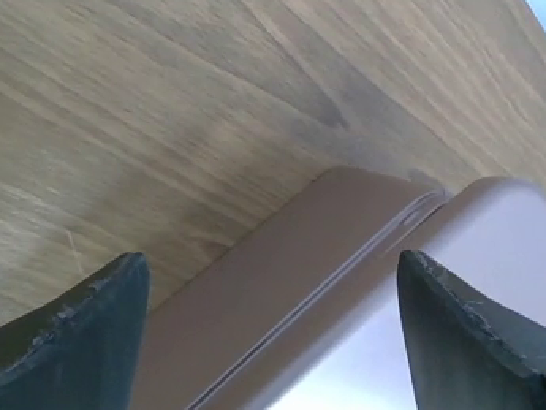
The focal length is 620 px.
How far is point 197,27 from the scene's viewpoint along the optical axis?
0.214m

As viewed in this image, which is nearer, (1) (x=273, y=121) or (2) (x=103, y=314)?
(2) (x=103, y=314)

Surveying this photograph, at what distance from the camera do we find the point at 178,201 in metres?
0.225

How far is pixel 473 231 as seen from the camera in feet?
0.644

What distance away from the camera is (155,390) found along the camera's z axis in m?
0.192

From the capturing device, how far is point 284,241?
0.233m

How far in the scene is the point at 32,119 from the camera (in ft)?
0.615

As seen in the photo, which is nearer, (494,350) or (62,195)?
(494,350)

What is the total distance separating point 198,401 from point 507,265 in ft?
0.358

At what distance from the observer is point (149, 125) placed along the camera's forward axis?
211 millimetres

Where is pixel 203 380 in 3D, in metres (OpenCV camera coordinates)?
(-0.021, 0.053, 0.187)

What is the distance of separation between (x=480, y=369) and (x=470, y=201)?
117 millimetres

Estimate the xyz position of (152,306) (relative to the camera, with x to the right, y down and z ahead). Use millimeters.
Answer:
(-44, 37, 229)

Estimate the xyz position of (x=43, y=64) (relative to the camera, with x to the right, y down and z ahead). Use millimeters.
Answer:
(-69, -43, 186)

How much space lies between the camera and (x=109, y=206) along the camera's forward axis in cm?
20.9

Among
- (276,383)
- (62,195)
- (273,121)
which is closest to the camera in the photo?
(276,383)

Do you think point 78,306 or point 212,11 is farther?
point 212,11

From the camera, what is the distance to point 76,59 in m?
0.191

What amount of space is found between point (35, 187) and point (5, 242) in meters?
0.019

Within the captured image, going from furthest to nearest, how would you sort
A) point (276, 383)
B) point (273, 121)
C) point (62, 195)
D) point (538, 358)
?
point (273, 121)
point (62, 195)
point (276, 383)
point (538, 358)

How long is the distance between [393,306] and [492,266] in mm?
41

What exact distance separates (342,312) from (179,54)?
0.103 metres

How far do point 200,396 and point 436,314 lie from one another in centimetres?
8.9
